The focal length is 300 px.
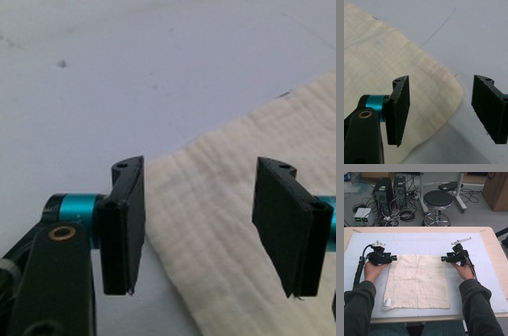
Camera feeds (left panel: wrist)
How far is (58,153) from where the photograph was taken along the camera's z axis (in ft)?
0.499

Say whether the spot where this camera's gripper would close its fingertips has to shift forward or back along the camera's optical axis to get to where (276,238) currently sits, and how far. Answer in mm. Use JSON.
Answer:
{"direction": "back", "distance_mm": 28}

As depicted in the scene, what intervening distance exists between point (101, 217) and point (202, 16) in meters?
0.212

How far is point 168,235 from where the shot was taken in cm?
13.7

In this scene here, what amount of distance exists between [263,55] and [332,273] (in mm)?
156

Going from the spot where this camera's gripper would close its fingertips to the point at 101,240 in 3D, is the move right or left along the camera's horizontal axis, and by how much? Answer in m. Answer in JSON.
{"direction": "left", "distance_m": 0.027}

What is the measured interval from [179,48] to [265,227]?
0.157 m

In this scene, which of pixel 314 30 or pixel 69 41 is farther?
pixel 314 30

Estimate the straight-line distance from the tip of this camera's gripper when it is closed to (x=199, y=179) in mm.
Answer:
42

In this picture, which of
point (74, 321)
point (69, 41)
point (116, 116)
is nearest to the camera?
point (74, 321)

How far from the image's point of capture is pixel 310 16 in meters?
0.261

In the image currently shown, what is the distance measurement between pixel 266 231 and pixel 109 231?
0.156 feet

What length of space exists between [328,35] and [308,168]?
145mm

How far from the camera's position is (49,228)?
0.071 m

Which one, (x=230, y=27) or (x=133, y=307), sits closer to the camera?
(x=133, y=307)

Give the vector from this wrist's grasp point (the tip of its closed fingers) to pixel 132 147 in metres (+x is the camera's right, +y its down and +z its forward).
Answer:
(-0.030, -0.018, 0.047)

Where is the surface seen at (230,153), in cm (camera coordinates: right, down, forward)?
(3.4, -0.8, 16.8)

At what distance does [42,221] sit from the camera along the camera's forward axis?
0.079m

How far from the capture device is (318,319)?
0.416ft

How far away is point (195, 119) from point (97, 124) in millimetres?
56

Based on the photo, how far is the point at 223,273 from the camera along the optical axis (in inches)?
5.18

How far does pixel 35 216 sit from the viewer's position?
5.26 inches

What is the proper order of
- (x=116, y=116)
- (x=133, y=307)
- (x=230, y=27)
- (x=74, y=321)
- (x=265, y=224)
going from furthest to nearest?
(x=230, y=27) → (x=116, y=116) → (x=133, y=307) → (x=265, y=224) → (x=74, y=321)

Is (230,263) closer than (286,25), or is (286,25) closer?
(230,263)

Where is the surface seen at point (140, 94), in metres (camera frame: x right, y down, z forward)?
(-0.016, -0.044, 0.182)

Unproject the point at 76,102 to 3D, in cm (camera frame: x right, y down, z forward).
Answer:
(-5.2, -3.7, 17.2)

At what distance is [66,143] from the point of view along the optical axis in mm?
156
